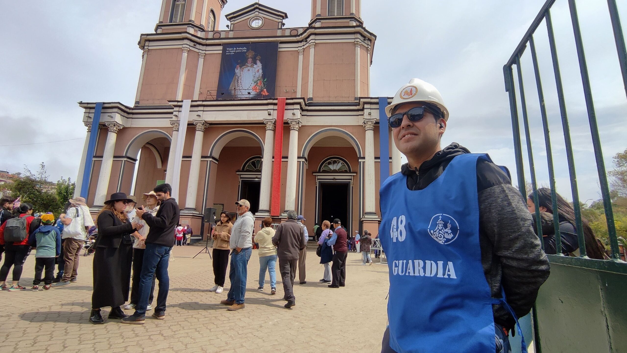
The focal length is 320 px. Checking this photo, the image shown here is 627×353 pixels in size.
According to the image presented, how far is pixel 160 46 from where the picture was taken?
852 inches

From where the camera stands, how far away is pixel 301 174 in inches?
698

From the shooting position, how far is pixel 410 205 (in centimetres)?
136

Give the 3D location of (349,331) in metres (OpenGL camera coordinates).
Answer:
(0.47, -2.02, -4.10)

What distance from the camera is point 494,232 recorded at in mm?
1137

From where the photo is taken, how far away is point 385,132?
55.0 feet

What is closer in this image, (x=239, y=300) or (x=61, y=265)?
(x=239, y=300)

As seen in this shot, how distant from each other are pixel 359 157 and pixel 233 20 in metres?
14.9

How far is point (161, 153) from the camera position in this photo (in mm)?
22953

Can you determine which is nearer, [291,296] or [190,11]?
[291,296]

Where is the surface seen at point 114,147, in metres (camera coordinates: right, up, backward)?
(-12.21, 1.77, -19.36)

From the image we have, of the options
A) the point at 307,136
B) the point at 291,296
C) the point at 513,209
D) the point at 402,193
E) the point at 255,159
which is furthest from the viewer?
the point at 255,159

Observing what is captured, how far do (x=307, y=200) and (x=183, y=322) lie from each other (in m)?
16.0

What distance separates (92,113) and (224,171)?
8.55 meters

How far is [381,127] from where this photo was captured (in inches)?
674

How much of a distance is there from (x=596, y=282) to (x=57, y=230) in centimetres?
767

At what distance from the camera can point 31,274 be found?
7.61 metres

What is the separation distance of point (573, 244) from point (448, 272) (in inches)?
67.0

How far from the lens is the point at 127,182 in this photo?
19.4 metres

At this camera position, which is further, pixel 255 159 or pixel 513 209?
pixel 255 159

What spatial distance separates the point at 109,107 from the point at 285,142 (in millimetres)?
11024

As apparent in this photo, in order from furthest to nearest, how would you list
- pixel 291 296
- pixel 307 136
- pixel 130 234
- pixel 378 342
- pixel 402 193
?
pixel 307 136, pixel 291 296, pixel 130 234, pixel 378 342, pixel 402 193

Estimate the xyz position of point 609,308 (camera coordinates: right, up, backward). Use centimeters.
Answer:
(121, -54, -129)
